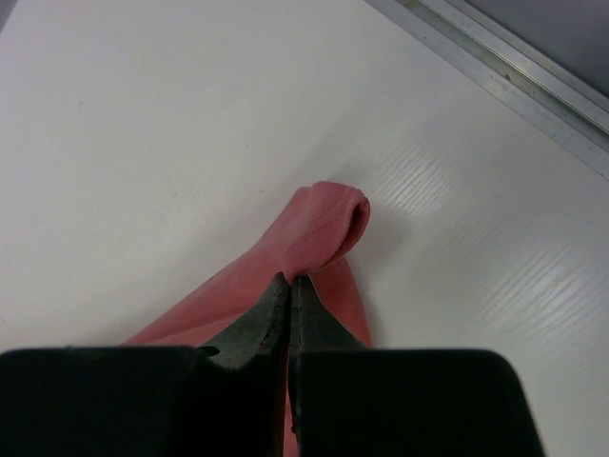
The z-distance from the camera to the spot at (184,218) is 12.7 inches.
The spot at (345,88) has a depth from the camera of 11.1 inches.
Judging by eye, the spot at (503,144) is 9.8 inches from the camera.
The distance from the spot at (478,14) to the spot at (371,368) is 12.7 inches.
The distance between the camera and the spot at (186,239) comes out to 12.7 inches.
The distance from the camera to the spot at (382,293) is 10.8 inches.
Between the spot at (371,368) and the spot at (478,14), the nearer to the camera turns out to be the spot at (371,368).
